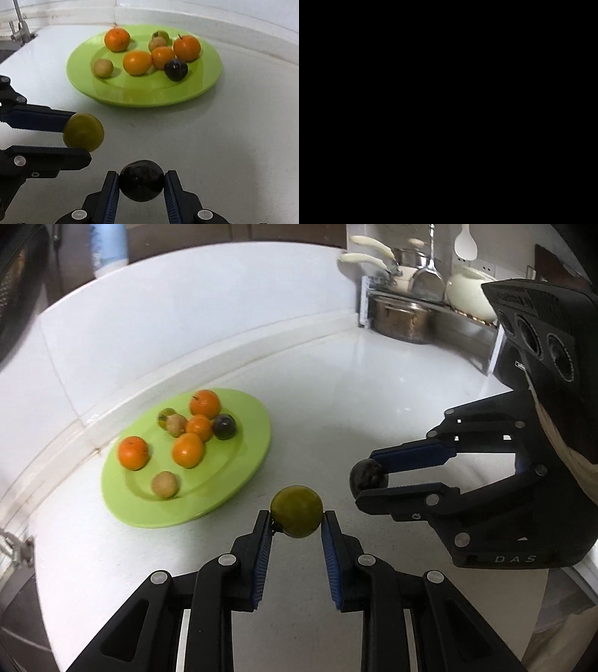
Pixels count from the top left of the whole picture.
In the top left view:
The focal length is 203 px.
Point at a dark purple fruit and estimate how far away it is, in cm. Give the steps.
Position in the image: (141, 180)
Edges: (141, 159), (141, 202)
Size in the image = 202 - 159 = 43 px
Physical size: about 2.6 cm
Depth = focal length * physical size / size in the image = 203 * 2.6 / 43 = 12.3 cm
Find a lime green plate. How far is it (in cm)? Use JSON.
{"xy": [204, 83], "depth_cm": 22.7}
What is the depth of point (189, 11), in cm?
33.8
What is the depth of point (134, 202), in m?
0.156
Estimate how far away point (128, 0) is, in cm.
36.7
